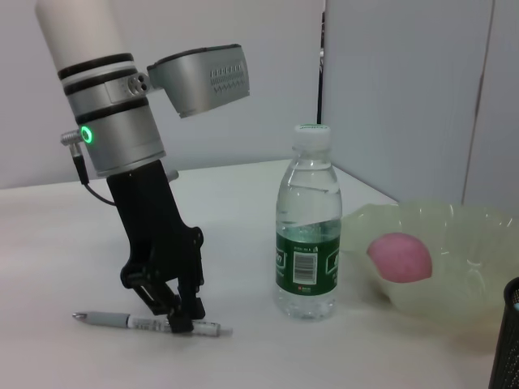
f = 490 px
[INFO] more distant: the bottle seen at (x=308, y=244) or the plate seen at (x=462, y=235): the plate
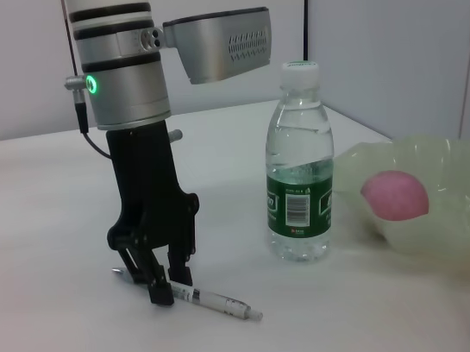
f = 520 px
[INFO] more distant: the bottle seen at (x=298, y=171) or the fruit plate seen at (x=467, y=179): the fruit plate
